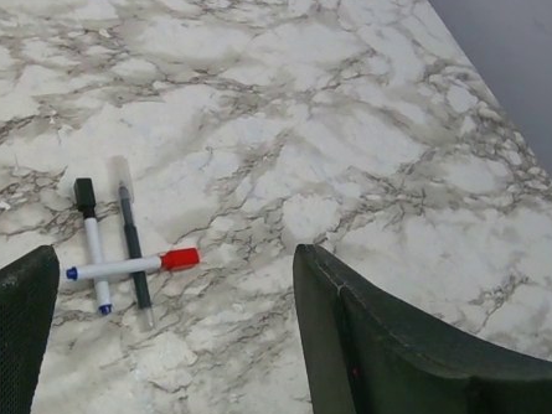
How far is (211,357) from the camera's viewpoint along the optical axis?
393mm

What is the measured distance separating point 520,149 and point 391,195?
0.25 m

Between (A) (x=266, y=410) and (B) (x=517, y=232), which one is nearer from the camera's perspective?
(A) (x=266, y=410)

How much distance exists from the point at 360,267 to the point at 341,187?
0.08 m

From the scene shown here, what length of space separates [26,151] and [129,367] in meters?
0.18

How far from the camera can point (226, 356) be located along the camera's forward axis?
399 millimetres

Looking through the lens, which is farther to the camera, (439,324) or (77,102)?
(77,102)

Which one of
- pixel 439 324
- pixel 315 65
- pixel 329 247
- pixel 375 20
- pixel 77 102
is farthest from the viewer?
pixel 375 20

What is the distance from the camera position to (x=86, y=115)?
434mm

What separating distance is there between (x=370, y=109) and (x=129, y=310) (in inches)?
14.46

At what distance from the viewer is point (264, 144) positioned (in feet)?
1.69

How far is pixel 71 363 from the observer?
1.123 feet

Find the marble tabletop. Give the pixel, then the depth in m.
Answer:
(316, 72), 0.605 m

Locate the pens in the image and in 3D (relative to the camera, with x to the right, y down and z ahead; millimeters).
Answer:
(115, 269), at (-114, 45, 373)

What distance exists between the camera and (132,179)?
0.43 m

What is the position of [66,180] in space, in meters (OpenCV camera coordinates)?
(-0.163, -0.021, 0.400)

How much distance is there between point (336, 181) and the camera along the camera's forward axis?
54.0 cm

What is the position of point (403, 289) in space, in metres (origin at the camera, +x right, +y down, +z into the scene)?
(0.115, 0.075, 0.515)

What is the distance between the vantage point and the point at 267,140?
1.705 ft
